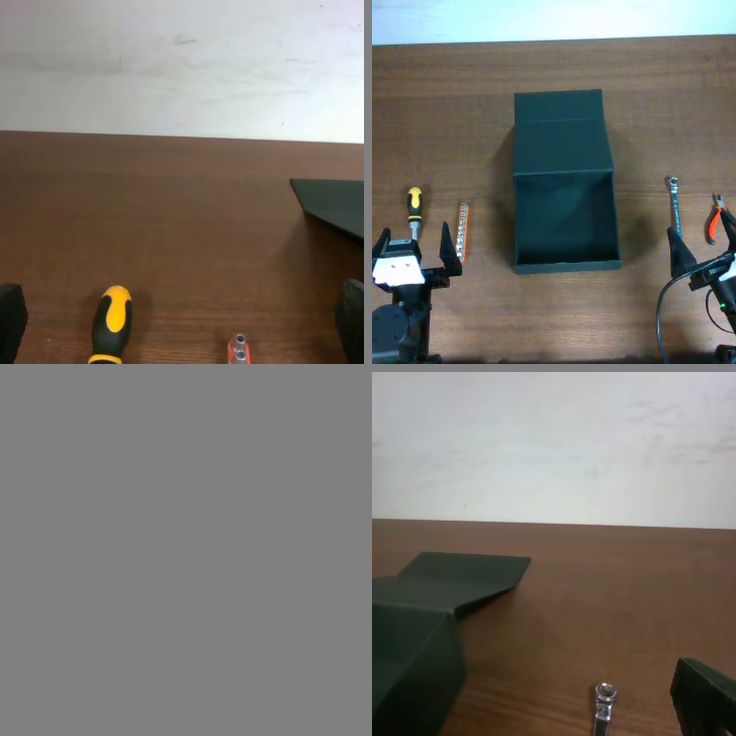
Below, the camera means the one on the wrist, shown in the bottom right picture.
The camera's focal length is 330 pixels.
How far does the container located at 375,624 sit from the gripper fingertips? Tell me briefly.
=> Approximately 0.273 m.
